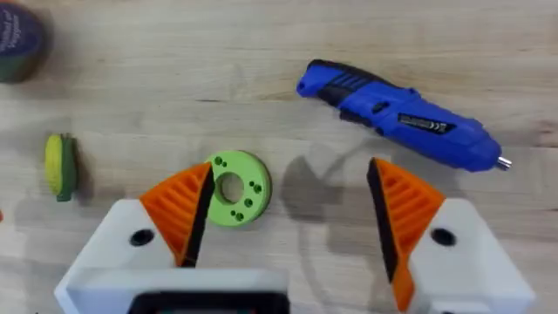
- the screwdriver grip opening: 5.1 centimeters
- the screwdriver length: 22.1 centimeters
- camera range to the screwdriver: 30.4 centimeters
